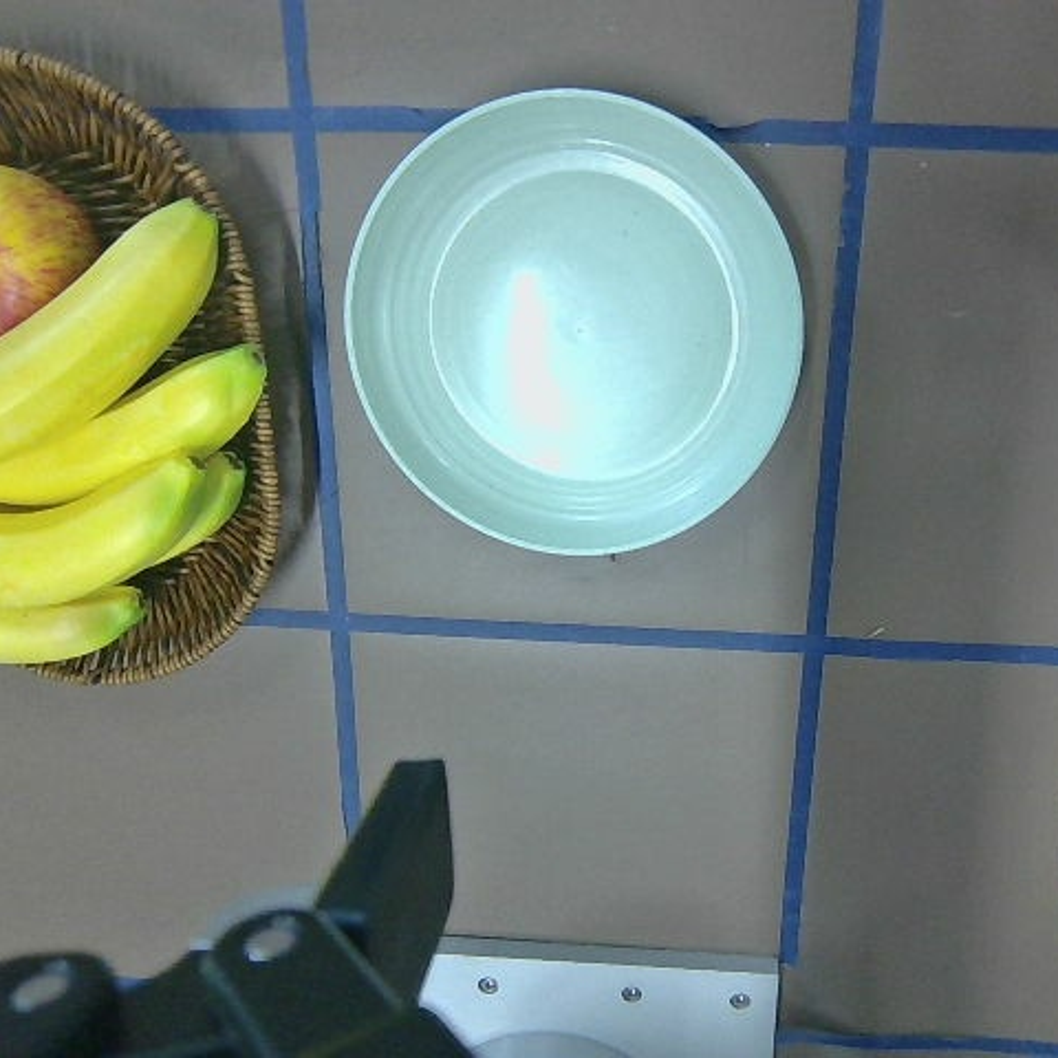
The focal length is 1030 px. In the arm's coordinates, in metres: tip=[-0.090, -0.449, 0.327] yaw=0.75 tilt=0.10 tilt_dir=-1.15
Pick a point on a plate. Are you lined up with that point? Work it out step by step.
Plate: at (574, 309)
Spot straight below the gripper: (746, 407)
Gap right in the picture ≈ -0.076 m
Gap up in the picture ≈ 0.042 m
Picture right, in the arm's axes = (cos(yaw), sin(yaw)) = (cos(0.75), sin(0.75)) = (0.732, 0.682)
Picture up, in the arm's axes = (-sin(yaw), cos(yaw)) = (-0.682, 0.732)
Move = gap right · picture right + gap up · picture up = -0.076 · (0.732, 0.682) + 0.042 · (-0.682, 0.732) = (-0.084, -0.021) m
New position = tip + move = (-0.090, -0.449) + (-0.084, -0.021) = (-0.174, -0.470) m
Distance to move = √((-0.084)² + (-0.021)²) = 0.087 m
Lined up (within 0.02 m)? 0.087 ≥ 0.02, so no
